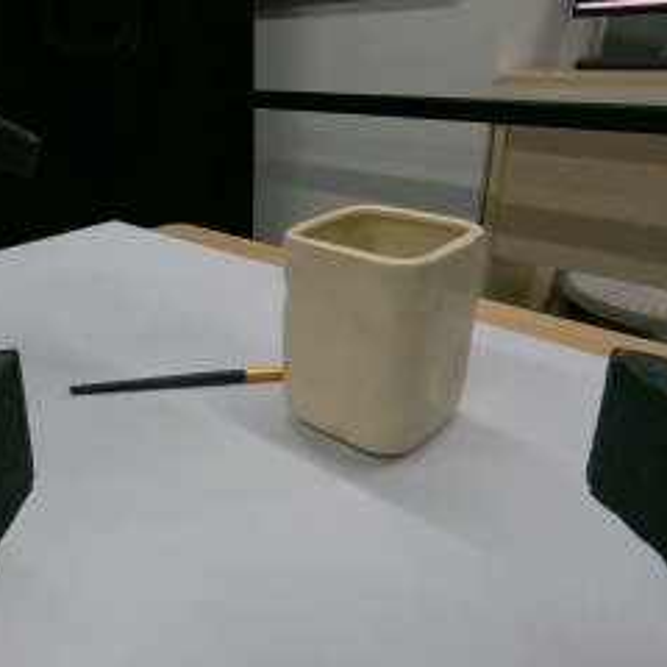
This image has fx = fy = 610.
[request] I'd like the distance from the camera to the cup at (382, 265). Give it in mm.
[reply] ~258 mm
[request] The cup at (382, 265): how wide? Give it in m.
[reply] ~0.093 m
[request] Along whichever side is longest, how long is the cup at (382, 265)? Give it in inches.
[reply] ~5.3 in
